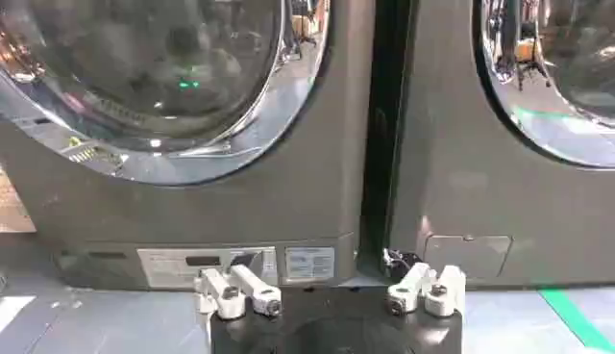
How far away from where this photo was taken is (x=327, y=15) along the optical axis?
0.381 meters

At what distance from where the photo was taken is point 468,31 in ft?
1.281

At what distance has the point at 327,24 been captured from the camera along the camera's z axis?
38.6 centimetres

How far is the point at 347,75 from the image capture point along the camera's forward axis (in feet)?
1.376

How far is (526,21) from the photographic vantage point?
38.7 centimetres
